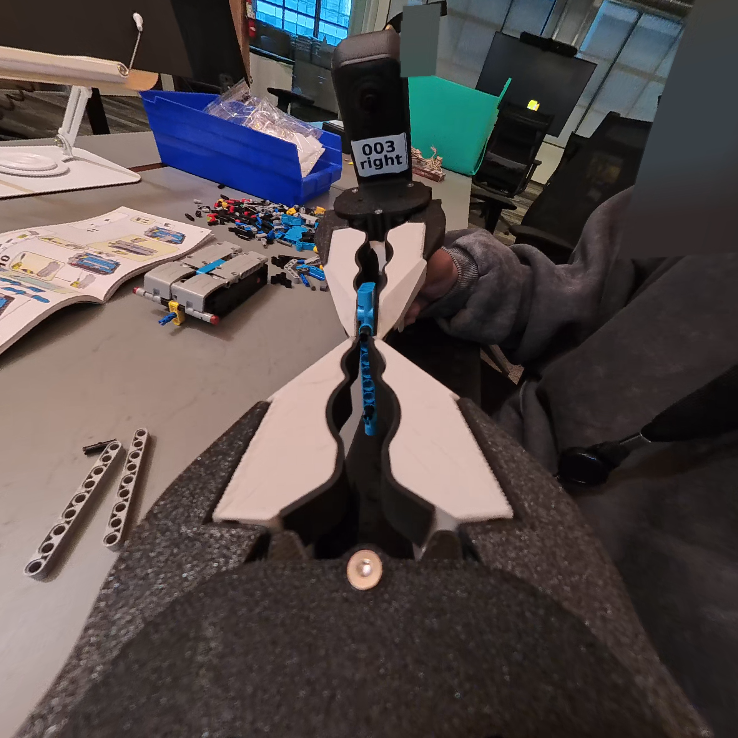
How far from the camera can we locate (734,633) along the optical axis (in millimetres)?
136

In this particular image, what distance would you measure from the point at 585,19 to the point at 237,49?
5.865m

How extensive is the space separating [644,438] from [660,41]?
7281 mm

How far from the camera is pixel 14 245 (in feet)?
0.959

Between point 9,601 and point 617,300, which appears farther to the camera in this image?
point 617,300

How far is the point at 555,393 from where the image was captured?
12.10 inches

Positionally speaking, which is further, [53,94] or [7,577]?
[53,94]

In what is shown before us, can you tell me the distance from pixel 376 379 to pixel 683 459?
0.200 m

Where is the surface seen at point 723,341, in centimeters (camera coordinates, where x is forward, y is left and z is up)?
(19.2, -22.0, 1.7)

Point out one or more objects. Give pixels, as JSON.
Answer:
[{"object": "blue beam", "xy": [366, 389]}]

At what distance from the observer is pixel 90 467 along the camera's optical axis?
0.612 ft

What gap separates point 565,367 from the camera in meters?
0.311

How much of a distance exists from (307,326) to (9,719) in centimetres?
28.7

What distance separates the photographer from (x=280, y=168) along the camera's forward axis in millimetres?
514

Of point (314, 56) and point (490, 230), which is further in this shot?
point (314, 56)

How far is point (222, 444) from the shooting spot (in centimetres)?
7.9

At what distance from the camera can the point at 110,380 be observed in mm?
231

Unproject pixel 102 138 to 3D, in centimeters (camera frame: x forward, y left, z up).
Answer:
(58.6, 50.5, 43.6)
